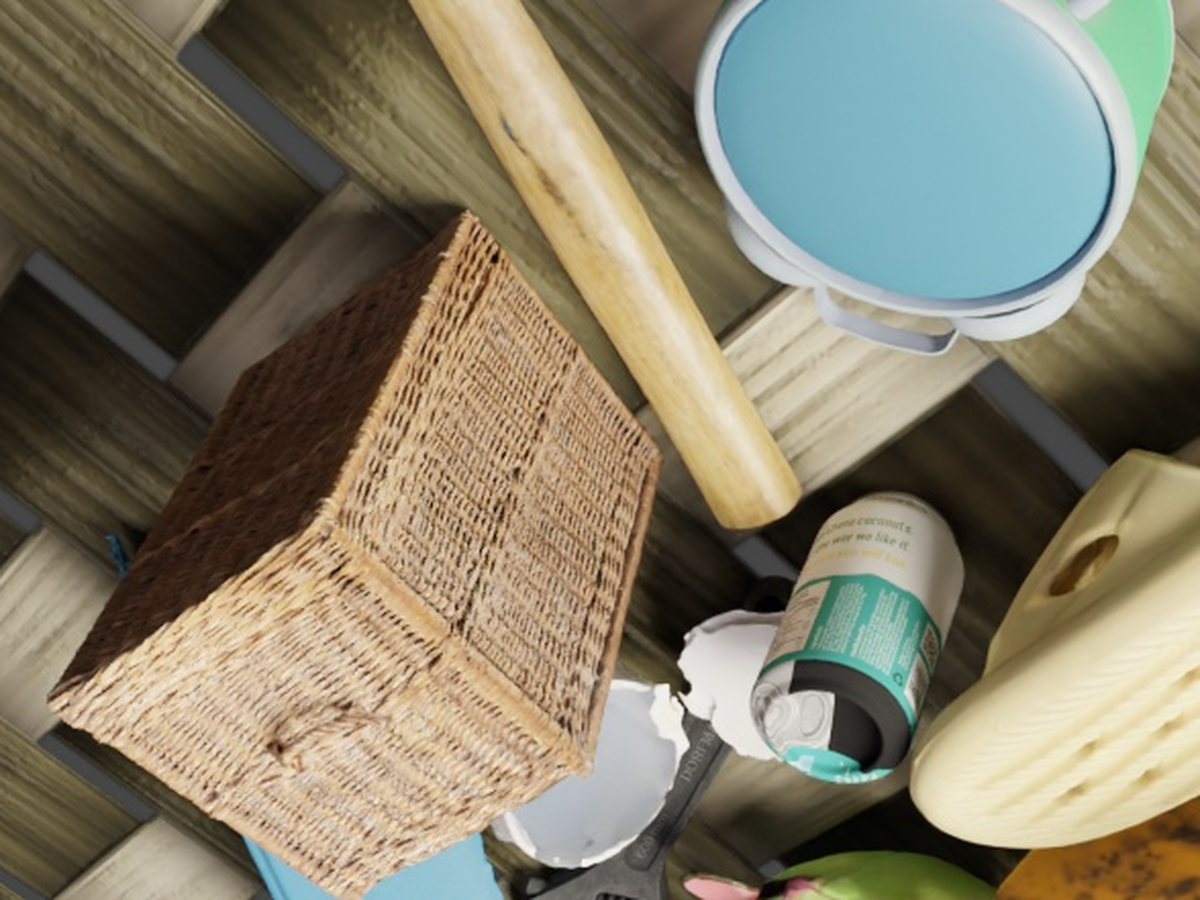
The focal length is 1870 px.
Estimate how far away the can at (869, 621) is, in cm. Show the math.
Opposite edges: (915, 496), (811, 777)
True span ≈ 10.2 cm
Span in the image = sqrt((915 - 811)^2 + (777 - 496)^2) = 300 px
Distance from the camera = focal length * true span / span in the image = 1870 * 10.2 / 300 = 63.6 cm
